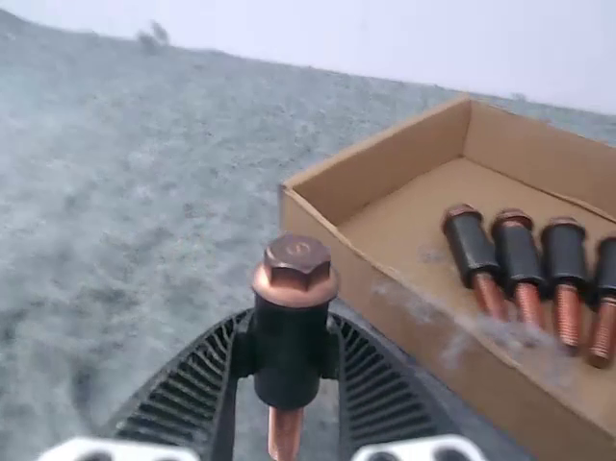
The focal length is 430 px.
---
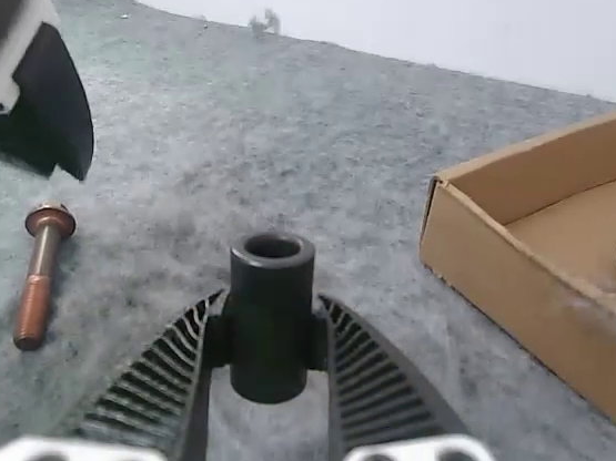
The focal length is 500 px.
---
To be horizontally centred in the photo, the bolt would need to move right.
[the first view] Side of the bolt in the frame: right.
